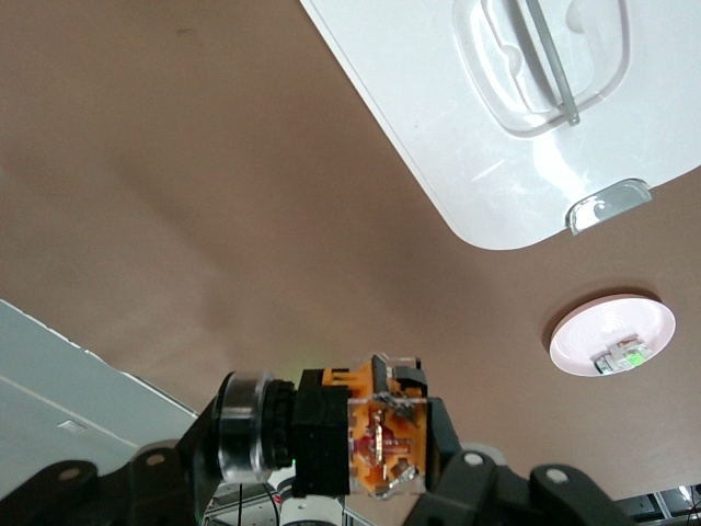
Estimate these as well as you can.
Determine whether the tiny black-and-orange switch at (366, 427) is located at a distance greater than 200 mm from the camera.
No
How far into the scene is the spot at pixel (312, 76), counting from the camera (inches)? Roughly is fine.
About 17 in from the camera.
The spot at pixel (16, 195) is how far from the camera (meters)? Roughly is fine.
It's roughly 0.53 m from the lens.
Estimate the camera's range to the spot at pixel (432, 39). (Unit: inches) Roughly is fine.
The camera is 11 in from the spot at pixel (432, 39).
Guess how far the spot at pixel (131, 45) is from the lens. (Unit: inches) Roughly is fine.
Approximately 17 in.
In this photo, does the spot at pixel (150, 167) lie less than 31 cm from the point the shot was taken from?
No
